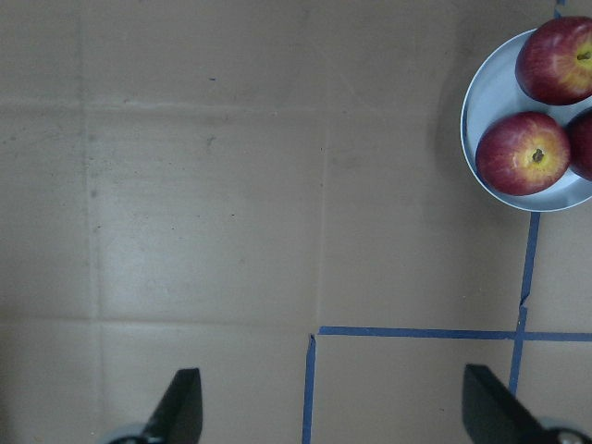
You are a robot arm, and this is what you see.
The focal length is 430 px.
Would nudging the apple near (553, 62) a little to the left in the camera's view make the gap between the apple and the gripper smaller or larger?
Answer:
smaller
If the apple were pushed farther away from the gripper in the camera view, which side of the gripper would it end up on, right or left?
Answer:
right
